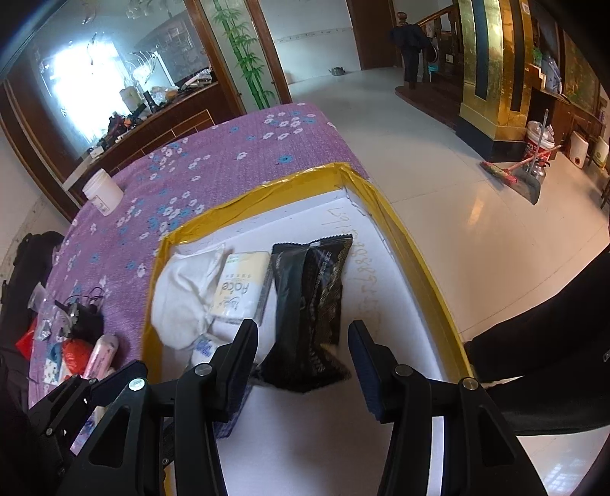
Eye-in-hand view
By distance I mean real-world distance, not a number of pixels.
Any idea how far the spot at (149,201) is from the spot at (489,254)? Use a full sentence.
The spot at (489,254) lies at a distance from the spot at (149,201) of about 141.1 centimetres.
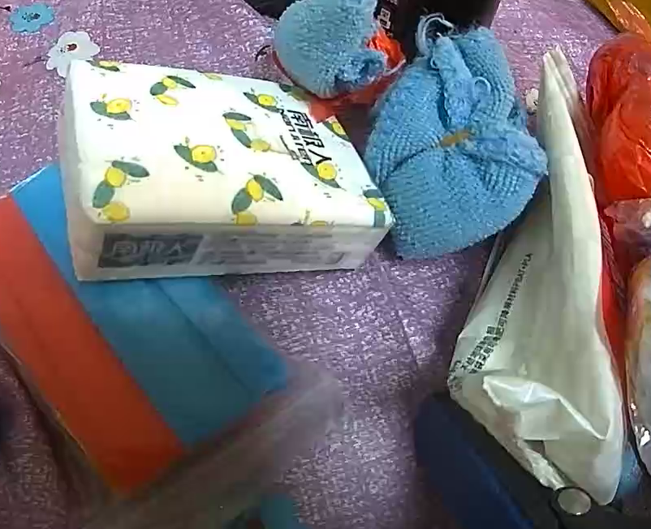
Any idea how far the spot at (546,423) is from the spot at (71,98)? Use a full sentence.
The spot at (71,98) lies at a distance from the spot at (546,423) of about 12.3 centimetres.
